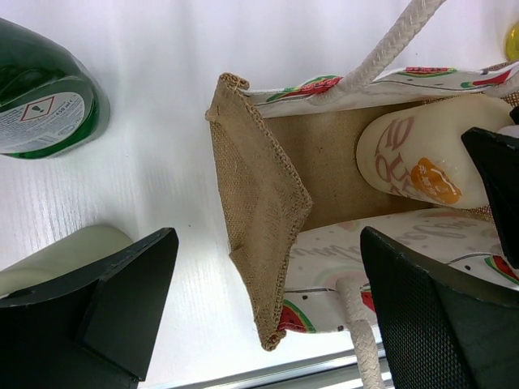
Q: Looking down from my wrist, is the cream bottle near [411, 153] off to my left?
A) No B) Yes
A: A
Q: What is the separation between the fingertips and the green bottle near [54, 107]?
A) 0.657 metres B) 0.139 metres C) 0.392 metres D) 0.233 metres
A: B
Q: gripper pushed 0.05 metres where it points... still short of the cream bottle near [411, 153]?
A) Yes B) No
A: A
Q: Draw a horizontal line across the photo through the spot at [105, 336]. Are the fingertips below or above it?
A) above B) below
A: A
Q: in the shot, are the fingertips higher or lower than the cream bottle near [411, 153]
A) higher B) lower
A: B
